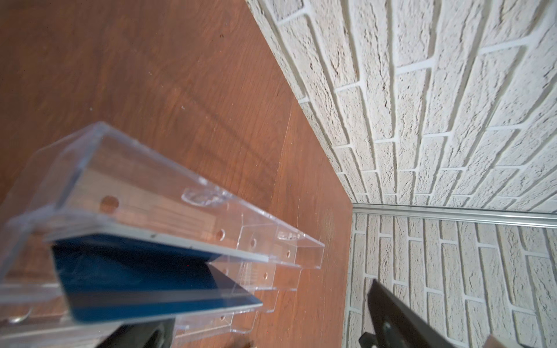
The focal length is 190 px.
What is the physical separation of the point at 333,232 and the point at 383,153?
247 millimetres

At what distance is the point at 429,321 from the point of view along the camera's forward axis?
0.607 m

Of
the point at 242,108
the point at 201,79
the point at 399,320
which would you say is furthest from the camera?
the point at 242,108

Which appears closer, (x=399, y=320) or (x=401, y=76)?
(x=399, y=320)

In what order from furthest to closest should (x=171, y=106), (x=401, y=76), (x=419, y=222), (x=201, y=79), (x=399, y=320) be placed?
(x=419, y=222)
(x=401, y=76)
(x=201, y=79)
(x=171, y=106)
(x=399, y=320)

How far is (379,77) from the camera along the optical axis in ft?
1.037

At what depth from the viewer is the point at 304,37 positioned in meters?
0.283

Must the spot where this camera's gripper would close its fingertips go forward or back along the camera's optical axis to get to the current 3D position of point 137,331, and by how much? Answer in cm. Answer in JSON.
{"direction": "back", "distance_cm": 2.9}

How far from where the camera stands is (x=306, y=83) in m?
0.353

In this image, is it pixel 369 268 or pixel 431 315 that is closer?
pixel 431 315

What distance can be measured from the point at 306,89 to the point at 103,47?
300 millimetres

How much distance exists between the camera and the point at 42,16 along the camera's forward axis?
0.111 meters

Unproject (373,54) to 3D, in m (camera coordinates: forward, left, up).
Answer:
(0.285, -0.145, 0.172)

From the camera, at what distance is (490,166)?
17.53 inches

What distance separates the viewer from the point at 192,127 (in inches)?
7.48

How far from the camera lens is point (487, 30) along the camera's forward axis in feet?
0.765

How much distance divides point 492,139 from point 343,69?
0.330 meters

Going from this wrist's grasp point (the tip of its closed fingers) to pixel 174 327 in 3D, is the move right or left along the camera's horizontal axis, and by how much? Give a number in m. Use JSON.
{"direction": "left", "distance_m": 0.042}

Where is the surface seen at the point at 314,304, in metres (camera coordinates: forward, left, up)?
(0.450, -0.094, -0.272)

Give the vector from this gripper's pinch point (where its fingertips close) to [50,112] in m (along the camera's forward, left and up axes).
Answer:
(0.018, 0.130, 0.087)

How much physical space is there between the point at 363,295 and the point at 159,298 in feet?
2.693

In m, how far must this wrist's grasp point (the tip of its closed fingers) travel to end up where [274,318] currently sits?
0.261

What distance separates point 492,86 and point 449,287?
0.599 meters

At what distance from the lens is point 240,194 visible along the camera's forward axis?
0.245 meters

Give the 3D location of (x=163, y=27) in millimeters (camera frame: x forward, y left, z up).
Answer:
(168, 95, 122)

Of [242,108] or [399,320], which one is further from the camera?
[242,108]

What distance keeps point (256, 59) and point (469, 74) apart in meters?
0.307
